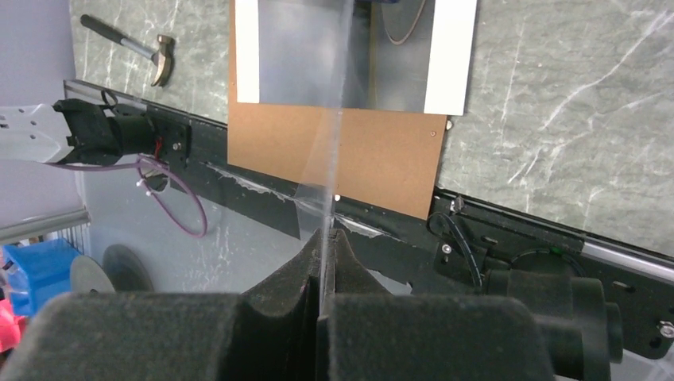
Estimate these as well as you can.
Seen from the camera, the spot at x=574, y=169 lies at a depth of 30 cm.
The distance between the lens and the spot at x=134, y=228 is 69 cm.
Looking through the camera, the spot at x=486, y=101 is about 32 cm away.
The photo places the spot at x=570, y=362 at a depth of 19 cm.
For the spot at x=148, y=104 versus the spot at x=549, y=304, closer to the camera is the spot at x=549, y=304.
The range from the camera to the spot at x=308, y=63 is 40 cm.
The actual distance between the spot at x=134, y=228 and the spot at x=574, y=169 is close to 74 cm.
